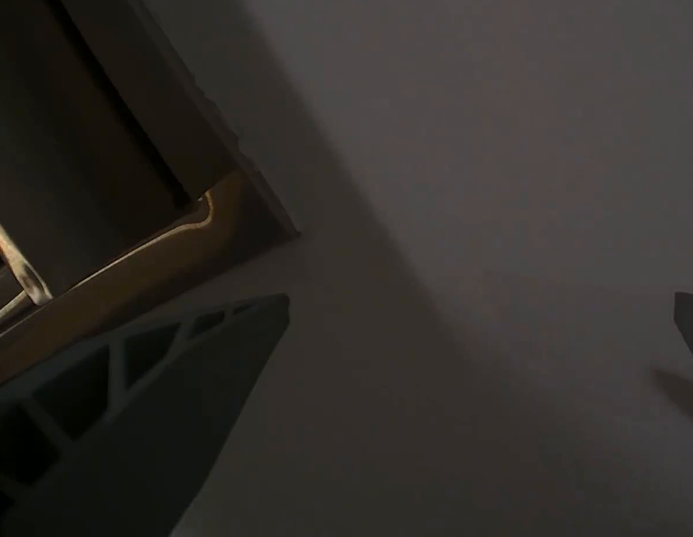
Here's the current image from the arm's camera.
Q: How far back is the surface at (476, 491) relative to the surface at (300, 229), as seen by the camera?
A: About 3.8 cm.
Q: in the picture how much farther away the surface at (146, 269) is than the surface at (250, 125)
A: About 3.1 cm.
Q: what depth is the surface at (312, 188) at
A: About 17.2 cm.
Q: Estimate the distance that separates the surface at (312, 188) and the surface at (35, 175).
A: About 7.1 cm.
Q: the surface at (35, 175) vs the surface at (396, 326), which is further away
A: The surface at (396, 326).
Q: What is the true 3D distance from the surface at (300, 229) to the surface at (250, 125)?
A: About 3.5 cm.
